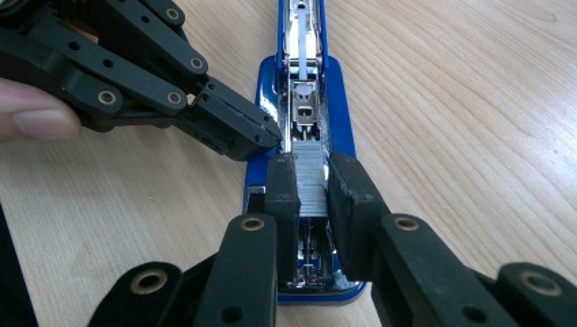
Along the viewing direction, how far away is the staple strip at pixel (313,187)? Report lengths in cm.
approximately 9.5 centimeters
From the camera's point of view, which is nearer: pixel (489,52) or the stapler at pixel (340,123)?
the stapler at pixel (340,123)
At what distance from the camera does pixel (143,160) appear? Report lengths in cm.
approximately 15.9 centimeters
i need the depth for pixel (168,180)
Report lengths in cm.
approximately 15.4 centimeters
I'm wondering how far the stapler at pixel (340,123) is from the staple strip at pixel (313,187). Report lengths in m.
approximately 0.070 meters
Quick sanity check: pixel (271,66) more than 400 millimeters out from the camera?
no
